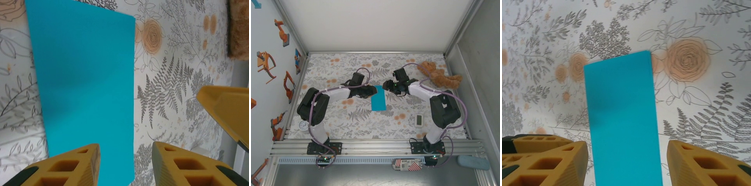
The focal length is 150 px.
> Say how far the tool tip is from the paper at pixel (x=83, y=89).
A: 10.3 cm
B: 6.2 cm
B: 6.2 cm
